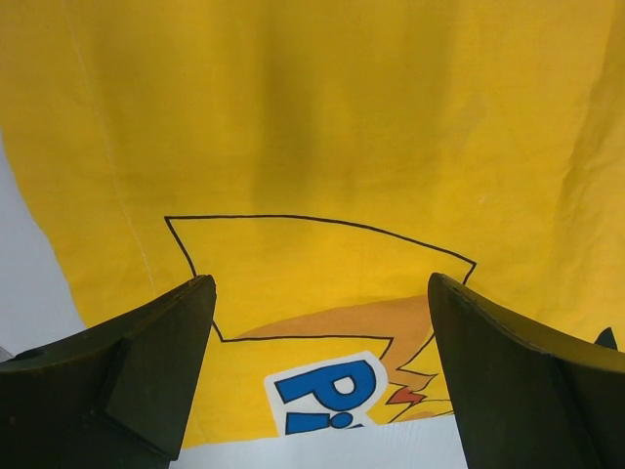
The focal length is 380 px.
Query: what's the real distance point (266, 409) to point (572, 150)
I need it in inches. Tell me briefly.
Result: Roughly 9.7 inches in a straight line.
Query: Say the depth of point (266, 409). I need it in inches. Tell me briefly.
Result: Roughly 10.5 inches from the viewpoint.
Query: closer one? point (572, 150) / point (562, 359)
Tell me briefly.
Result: It's point (562, 359).
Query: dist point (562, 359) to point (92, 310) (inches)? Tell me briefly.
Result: Just about 8.7 inches.
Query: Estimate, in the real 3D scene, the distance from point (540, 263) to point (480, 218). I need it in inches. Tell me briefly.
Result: About 2.2 inches, straight-line.
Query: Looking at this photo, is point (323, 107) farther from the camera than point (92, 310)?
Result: No.
